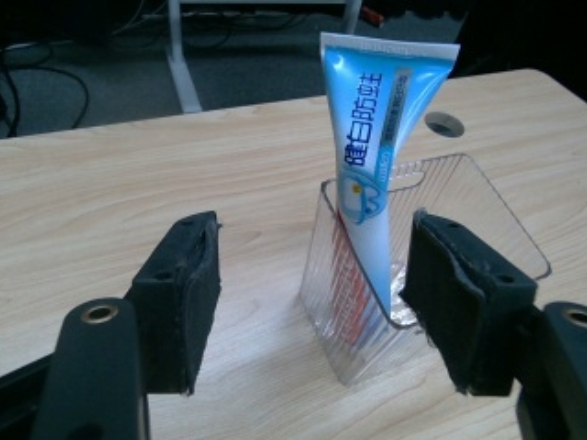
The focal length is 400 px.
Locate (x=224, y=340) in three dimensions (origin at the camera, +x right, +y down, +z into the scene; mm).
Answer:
(-49, 85, 278)

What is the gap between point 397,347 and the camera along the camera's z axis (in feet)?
0.71

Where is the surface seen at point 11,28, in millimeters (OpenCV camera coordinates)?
(-1123, -764, 1524)

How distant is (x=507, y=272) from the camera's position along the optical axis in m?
0.07

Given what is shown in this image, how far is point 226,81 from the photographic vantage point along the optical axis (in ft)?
5.21

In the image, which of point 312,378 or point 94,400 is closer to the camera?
point 94,400

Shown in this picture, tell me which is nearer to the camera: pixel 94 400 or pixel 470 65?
pixel 94 400

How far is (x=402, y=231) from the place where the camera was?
0.999 ft

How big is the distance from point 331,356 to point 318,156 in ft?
0.70

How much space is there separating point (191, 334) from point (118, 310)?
0.053 feet

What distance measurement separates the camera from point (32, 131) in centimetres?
124.7

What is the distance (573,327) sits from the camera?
6.3 centimetres

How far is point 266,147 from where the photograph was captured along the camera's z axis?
411 millimetres

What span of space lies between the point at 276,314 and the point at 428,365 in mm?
116

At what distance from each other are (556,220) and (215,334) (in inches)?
13.90

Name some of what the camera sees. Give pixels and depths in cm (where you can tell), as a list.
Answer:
- blue-and-white toothpaste tube [373,173]: 18.5 cm
- clear ribbed plastic holder [360,336]

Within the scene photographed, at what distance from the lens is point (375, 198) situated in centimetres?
19.0

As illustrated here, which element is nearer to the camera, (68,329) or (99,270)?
(68,329)
